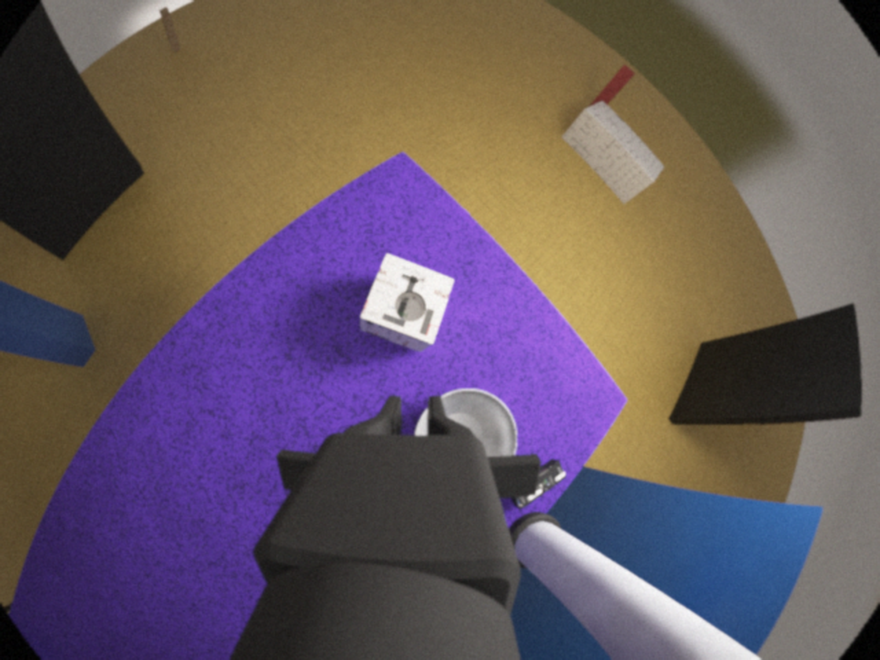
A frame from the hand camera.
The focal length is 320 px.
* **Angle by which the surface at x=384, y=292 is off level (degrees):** 0
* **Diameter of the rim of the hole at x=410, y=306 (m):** 0.035
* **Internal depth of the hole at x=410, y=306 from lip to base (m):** 0.027
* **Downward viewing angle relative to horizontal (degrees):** 72
